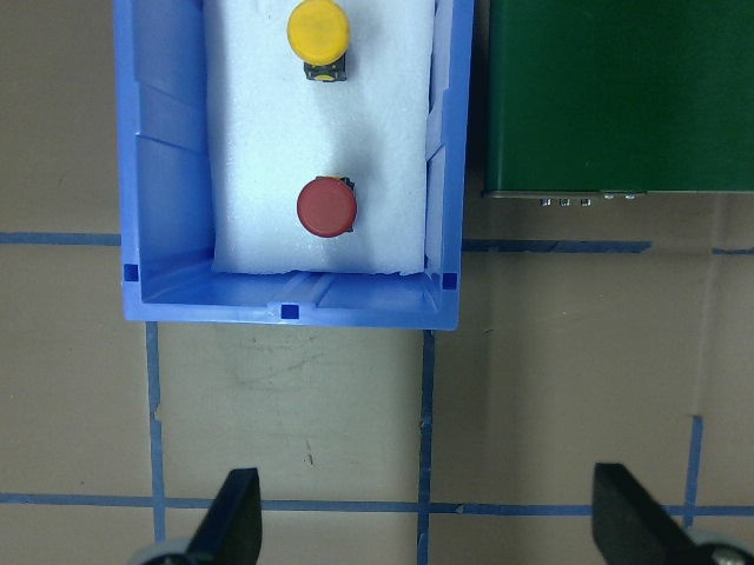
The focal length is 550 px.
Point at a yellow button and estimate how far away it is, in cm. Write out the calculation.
Location: (317, 31)
Edges: (288, 34), (349, 34)
Size in pixels = 349 − 288 = 61 px
Physical size ≈ 3.7 cm
Distance = focal length × physical size / size in pixels = 550 × 3.7 / 61 = 33.4 cm
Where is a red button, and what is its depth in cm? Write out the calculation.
Location: (326, 206)
Edges: (327, 177), (327, 238)
Size in pixels = 238 − 177 = 61 px
Physical size ≈ 3.8 cm
Distance = focal length × physical size / size in pixels = 550 × 3.8 / 61 = 34.3 cm
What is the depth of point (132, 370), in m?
0.476
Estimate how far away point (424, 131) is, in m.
0.414
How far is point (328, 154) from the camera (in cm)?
41.6
